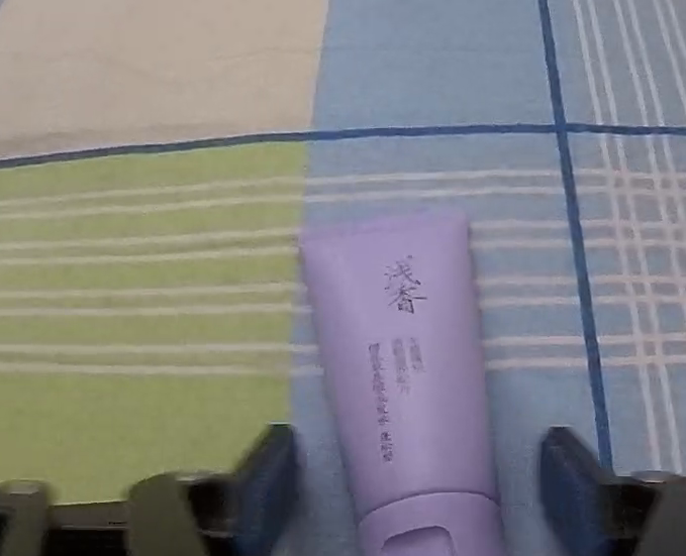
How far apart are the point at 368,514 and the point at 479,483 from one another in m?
0.020

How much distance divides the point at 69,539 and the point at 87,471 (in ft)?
0.324

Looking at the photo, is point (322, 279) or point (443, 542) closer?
point (443, 542)

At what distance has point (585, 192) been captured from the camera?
0.203 m

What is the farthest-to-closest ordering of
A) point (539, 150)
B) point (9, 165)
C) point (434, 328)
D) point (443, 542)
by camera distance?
point (9, 165), point (539, 150), point (434, 328), point (443, 542)

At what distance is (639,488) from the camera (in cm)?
9.1

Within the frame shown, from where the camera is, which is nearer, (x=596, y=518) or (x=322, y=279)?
(x=596, y=518)

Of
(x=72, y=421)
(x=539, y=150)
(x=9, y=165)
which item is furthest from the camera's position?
(x=9, y=165)

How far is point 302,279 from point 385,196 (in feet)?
0.112

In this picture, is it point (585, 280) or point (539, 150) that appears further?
point (539, 150)

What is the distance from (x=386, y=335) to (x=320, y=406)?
4.2 centimetres

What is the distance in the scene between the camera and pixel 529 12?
24.3 centimetres

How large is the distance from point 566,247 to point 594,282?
0.50 inches

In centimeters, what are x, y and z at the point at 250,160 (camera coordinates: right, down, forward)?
(-2.8, -3.5, 22.3)

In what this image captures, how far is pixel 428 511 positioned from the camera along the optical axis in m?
0.125

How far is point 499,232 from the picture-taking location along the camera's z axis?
0.200 m

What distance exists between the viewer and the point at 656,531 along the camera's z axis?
0.254 feet

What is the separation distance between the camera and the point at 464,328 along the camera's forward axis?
0.481 feet

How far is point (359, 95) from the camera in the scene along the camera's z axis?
0.231 metres

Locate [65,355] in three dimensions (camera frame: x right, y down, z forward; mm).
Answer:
(-76, 21, 197)

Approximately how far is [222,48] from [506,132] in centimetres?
10.2

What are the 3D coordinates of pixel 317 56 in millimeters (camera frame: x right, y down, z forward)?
(-9, -73, 243)

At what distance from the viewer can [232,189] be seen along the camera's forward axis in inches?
8.59
